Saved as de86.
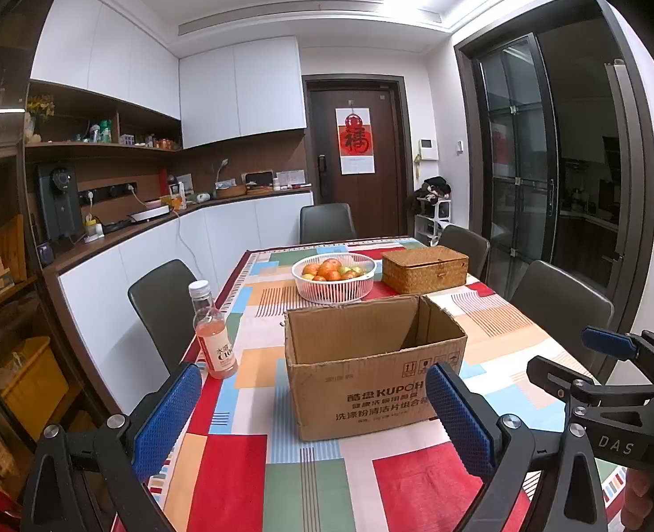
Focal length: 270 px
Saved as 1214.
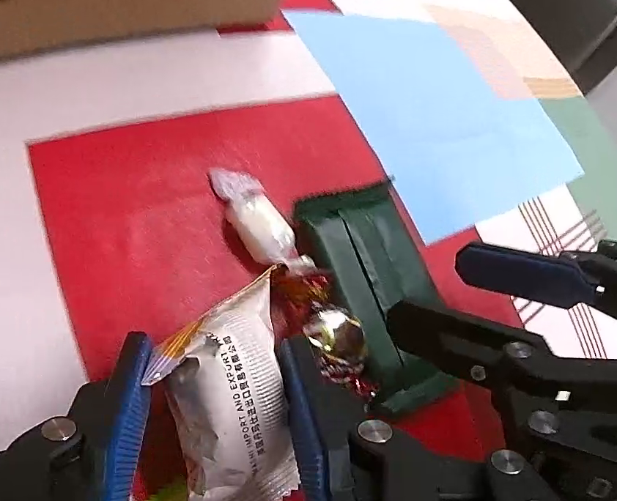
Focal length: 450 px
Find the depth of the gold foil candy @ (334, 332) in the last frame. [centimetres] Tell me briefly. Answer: About 14.5 cm from the camera.
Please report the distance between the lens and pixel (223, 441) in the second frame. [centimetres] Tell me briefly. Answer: 10.3 cm, roughly.
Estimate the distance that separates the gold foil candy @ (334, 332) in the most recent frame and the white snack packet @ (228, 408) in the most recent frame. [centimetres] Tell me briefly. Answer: Around 5.1 cm.
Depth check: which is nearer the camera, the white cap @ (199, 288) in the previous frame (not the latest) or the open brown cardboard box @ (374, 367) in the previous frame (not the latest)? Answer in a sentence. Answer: It's the open brown cardboard box.
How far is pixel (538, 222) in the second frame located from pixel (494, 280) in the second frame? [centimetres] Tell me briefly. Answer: Somewhere around 11.2 cm.
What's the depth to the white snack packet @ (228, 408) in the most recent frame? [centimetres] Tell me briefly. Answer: 10.3 cm or so.
